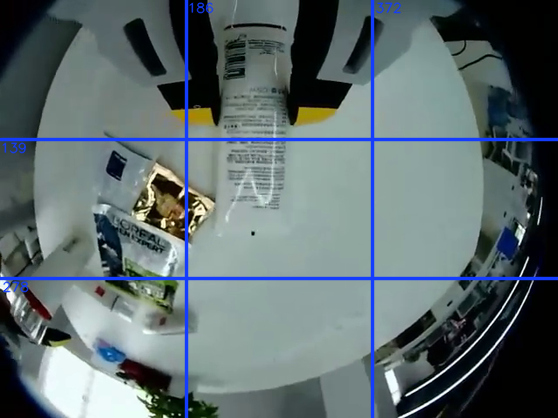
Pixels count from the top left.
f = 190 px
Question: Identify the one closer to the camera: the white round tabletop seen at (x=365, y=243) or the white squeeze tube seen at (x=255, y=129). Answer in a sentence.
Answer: The white squeeze tube is in front.

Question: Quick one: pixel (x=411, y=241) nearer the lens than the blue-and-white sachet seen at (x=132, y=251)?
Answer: No

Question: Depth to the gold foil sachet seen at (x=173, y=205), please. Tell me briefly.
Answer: Estimated at 14.9 cm.

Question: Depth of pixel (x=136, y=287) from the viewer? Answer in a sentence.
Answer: The camera is 19.2 cm from pixel (x=136, y=287).

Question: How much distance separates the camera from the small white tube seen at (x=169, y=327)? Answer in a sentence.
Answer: I'd say 20.3 cm.

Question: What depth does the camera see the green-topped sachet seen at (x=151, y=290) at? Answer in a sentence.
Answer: The depth is 19.5 cm.

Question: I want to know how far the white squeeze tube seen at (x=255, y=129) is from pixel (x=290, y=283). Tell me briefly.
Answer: Around 17.5 cm, point to point.

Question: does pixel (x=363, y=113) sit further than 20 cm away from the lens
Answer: No

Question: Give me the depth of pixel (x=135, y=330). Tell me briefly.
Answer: Somewhere near 26.8 cm.

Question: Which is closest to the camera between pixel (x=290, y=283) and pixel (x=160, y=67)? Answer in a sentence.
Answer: That would be pixel (x=160, y=67).

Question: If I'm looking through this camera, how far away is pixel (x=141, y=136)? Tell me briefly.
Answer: 12.3 cm from the camera.

